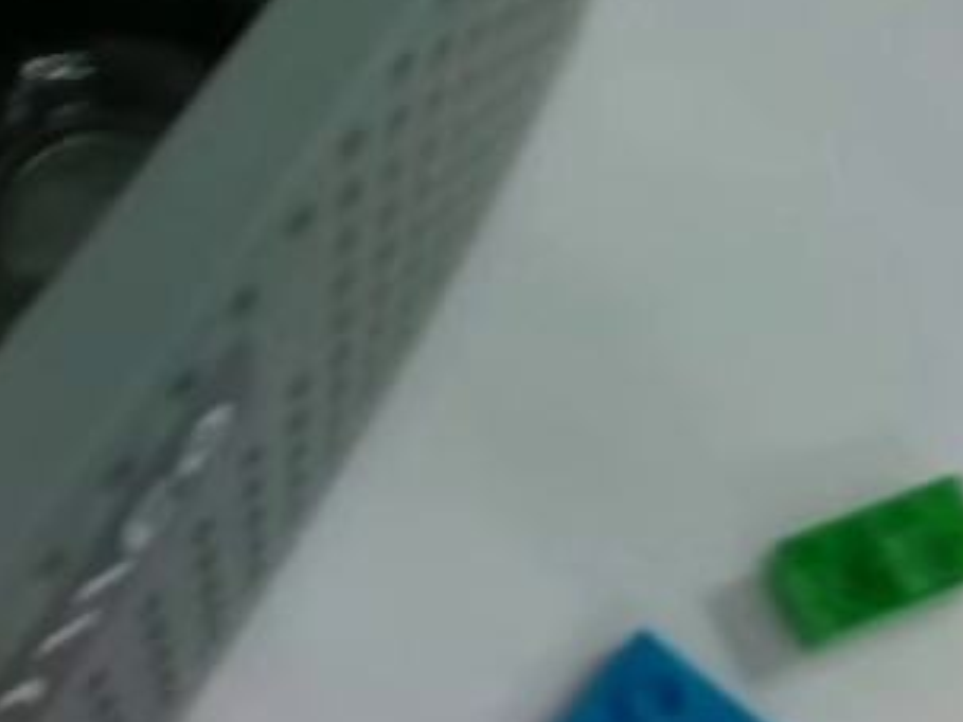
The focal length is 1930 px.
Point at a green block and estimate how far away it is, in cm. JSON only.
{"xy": [866, 567], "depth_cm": 28.9}
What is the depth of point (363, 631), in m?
0.294
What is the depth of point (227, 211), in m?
0.150
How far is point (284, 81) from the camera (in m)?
0.154
